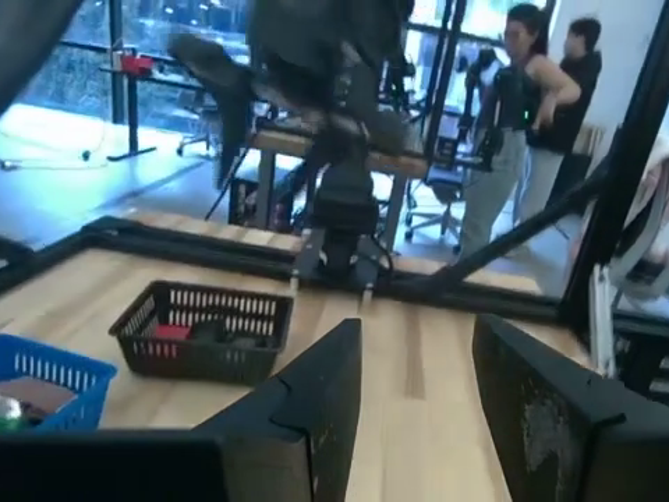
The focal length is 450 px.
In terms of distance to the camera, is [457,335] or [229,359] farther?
[457,335]

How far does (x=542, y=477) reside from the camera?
69 mm

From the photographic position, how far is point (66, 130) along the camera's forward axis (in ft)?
15.387

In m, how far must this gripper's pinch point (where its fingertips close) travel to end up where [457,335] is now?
0.509

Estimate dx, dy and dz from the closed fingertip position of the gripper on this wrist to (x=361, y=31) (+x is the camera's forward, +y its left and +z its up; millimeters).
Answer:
(237, 1, 188)

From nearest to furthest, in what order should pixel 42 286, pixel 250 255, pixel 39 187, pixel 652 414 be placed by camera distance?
1. pixel 652 414
2. pixel 42 286
3. pixel 250 255
4. pixel 39 187

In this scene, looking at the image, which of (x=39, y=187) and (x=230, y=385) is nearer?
(x=230, y=385)

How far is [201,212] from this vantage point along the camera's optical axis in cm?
334.6

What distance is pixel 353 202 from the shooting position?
2.027 feet

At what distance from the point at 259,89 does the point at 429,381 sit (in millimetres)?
342

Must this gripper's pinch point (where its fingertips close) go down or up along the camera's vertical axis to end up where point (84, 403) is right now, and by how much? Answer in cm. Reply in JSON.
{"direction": "down", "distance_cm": 8.7}

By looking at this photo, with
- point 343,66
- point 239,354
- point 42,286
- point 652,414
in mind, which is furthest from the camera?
point 42,286

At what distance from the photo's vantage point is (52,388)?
339mm

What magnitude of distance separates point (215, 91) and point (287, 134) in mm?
1695

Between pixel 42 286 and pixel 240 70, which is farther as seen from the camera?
pixel 42 286

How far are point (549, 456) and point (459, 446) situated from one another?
1.234 ft

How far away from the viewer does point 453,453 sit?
394 mm

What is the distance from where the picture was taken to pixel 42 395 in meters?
0.331

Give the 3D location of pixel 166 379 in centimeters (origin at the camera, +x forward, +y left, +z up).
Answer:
(44.5, 15.8, -12.3)

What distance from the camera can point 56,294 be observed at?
1.849 ft

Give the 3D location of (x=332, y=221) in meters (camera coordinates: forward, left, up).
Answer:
(0.637, 0.002, 0.042)

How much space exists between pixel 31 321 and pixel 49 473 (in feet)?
1.834

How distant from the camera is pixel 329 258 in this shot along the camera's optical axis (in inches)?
26.22

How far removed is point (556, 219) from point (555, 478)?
595 mm

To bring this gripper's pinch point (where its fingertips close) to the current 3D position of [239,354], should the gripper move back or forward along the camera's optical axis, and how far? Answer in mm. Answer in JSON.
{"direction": "forward", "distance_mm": 314}

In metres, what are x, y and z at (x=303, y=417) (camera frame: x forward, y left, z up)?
(0.061, 0.004, -0.022)

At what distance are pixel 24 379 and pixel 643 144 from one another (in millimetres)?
690
